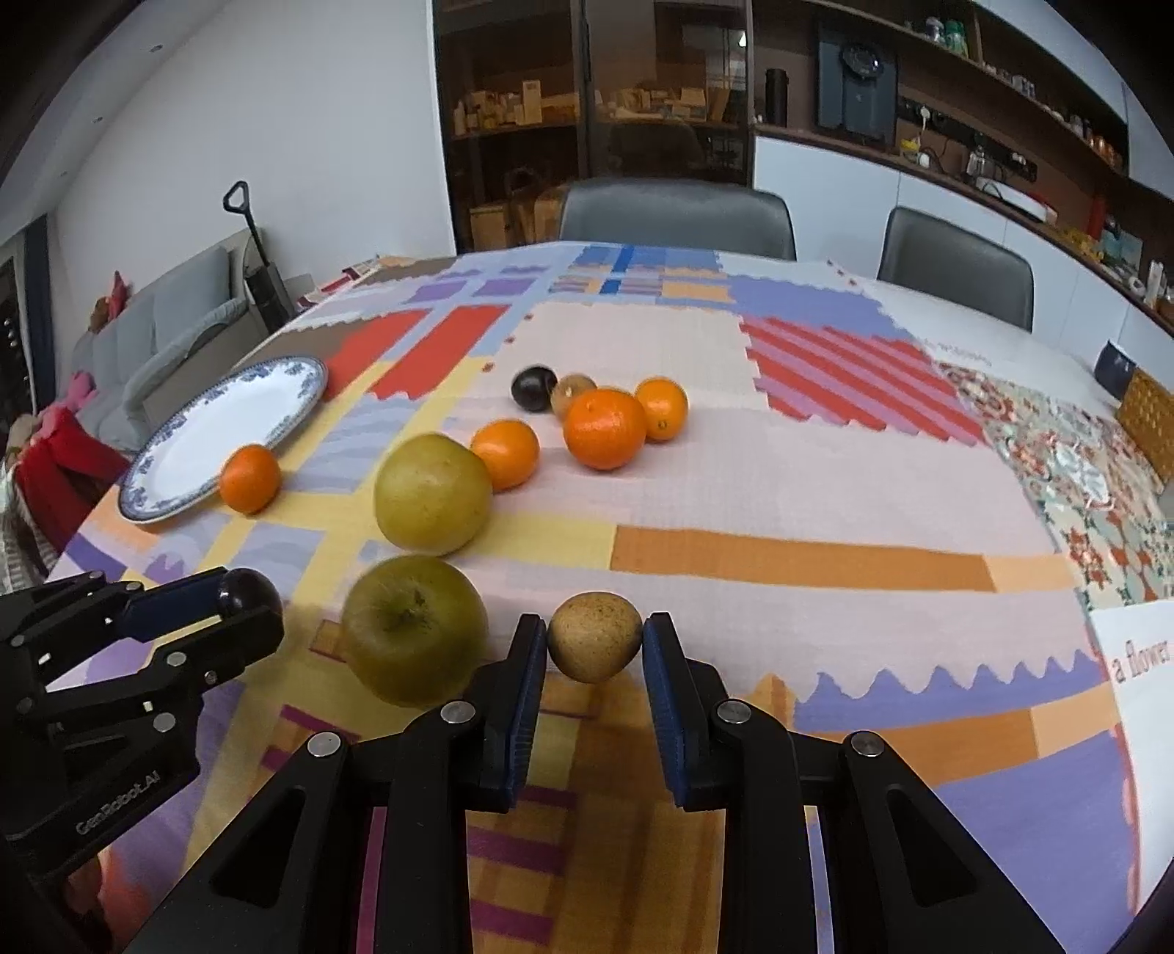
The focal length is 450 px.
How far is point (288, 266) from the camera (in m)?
1.476
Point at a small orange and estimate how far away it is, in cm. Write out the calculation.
Position in the image: (507, 445)
Opposite edges: (492, 422), (525, 481)
Span in pixels = √((525 − 492)² + (481 − 422)²) = 68 px
Real span ≈ 3.1 cm
Depth = focal length × real span ÷ span in pixels = 450 × 3.1 ÷ 68 = 20.5 cm
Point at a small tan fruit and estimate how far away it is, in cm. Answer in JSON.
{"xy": [593, 637], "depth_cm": 11.3}
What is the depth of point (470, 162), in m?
1.002
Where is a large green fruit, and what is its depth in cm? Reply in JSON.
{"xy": [413, 614], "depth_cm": 11.8}
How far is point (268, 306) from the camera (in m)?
1.409
